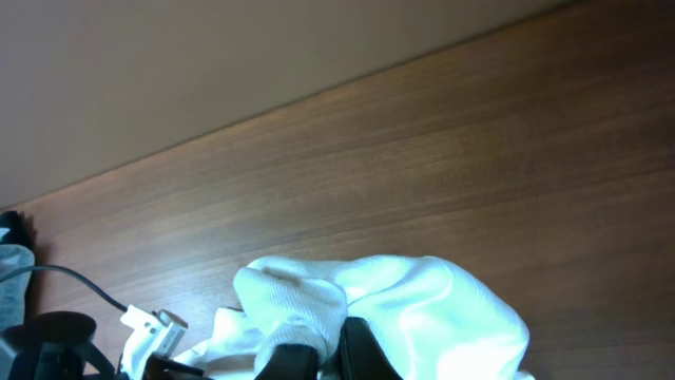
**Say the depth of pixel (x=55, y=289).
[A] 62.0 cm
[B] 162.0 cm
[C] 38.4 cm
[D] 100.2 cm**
[A]

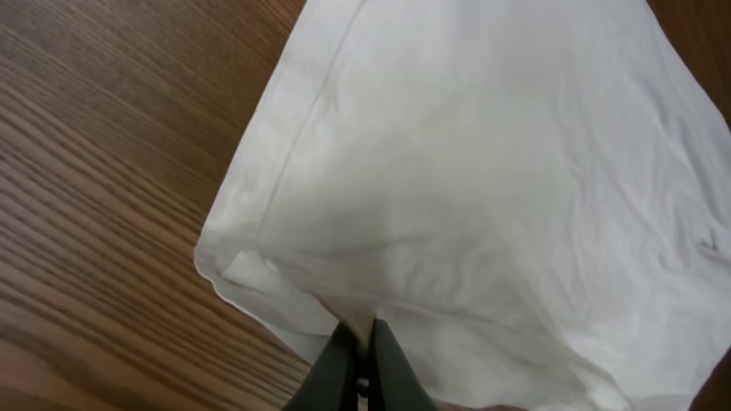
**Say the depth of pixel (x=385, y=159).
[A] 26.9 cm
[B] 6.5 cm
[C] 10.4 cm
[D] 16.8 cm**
[A]

